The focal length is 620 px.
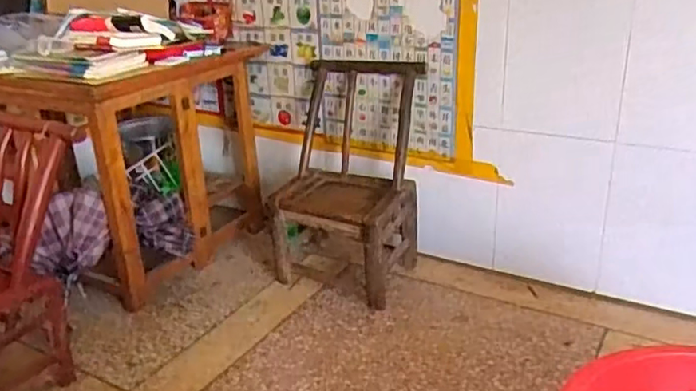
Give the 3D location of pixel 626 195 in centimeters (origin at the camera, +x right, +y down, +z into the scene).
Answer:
(78.3, -0.1, 174.3)

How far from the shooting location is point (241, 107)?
87.86 inches

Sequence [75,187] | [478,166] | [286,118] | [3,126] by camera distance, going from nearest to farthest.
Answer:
1. [3,126]
2. [75,187]
3. [478,166]
4. [286,118]

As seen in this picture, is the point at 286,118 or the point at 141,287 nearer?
the point at 141,287

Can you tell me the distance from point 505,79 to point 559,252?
22.06 inches

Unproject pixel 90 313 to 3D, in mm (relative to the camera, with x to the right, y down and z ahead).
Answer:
(-729, 336, 1760)

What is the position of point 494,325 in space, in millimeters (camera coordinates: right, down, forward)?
(413, 368, 1751)

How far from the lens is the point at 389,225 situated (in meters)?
1.805

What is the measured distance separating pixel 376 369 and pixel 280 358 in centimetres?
25.6

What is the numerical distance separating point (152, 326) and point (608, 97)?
1.413 metres

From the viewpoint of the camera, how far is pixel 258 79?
2224 millimetres

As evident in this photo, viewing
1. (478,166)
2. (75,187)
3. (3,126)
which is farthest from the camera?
(478,166)

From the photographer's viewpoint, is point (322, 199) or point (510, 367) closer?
point (510, 367)

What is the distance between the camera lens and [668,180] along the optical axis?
66.19 inches

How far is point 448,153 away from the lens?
77.00 inches

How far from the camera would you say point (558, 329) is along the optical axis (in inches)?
68.62

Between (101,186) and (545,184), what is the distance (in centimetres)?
128.7

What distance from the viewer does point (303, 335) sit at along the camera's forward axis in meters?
1.738

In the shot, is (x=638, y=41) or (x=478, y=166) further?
(x=478, y=166)

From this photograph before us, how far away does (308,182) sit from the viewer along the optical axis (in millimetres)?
2051

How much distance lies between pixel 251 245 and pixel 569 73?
118.5cm

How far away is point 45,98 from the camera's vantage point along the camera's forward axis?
5.277ft

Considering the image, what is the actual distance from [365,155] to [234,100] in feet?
1.726
